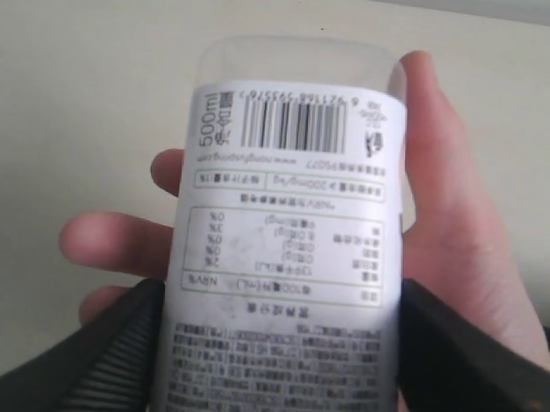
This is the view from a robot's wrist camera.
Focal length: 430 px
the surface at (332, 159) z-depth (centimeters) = 10
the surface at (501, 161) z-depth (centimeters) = 28
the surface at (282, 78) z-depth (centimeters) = 10
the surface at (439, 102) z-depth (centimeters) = 14
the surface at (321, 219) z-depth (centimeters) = 10
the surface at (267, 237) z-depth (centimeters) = 10
